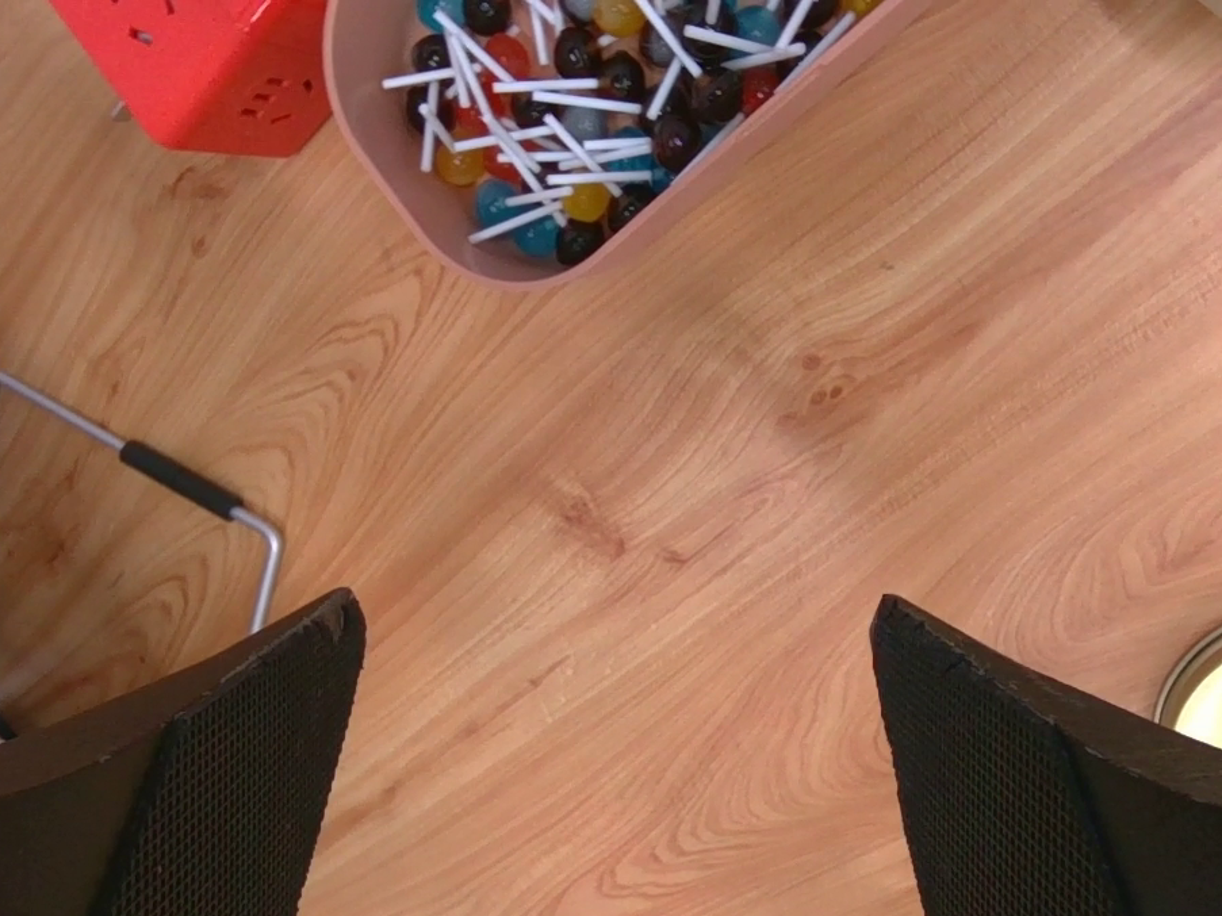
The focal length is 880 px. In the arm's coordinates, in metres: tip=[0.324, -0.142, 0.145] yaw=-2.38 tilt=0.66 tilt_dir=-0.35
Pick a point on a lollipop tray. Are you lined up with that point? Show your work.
Lollipop tray: pixel (596, 122)
Where the gripper would land, going straight down: (762, 439)
Gap right in the image ≈ -0.047 m
Gap up in the image ≈ 0.090 m
Image right, in the arm's axes = (cos(yaw), sin(yaw)) = (cos(-2.38), sin(-2.38)) = (-0.724, -0.690)
Image up, in the arm's axes = (-sin(yaw), cos(yaw)) = (0.690, -0.724)
Move = gap right × image right + gap up × image up = -0.047 × (-0.724, -0.690) + 0.090 × (0.690, -0.724) = (0.096, -0.033) m
Target = tip + move = (0.324, -0.142) + (0.096, -0.033) = (0.420, -0.175) m
Distance to move = √(0.096² + (-0.033)²) = 0.102 m
Lined up (within 0.02 m)? 0.102 ≥ 0.02, so no
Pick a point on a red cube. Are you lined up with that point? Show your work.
Red cube: pixel (214, 65)
Where the gripper would land, going straight down: (762, 439)
Gap right in the image ≈ -0.138 m
Gap up in the image ≈ 0.103 m
Image right, in the arm's axes = (cos(yaw), sin(yaw)) = (cos(-2.38), sin(-2.38)) = (-0.724, -0.690)
Image up, in the arm's axes = (-sin(yaw), cos(yaw)) = (0.690, -0.724)
Move = gap right × image right + gap up × image up = -0.138 × (-0.724, -0.690) + 0.103 × (0.690, -0.724) = (0.171, 0.021) m
Target = tip + move = (0.324, -0.142) + (0.171, 0.021) = (0.495, -0.121) m
Distance to move = √(0.171² + 0.021²) = 0.172 m
Lined up (within 0.02 m)? 0.172 ≥ 0.02, so no
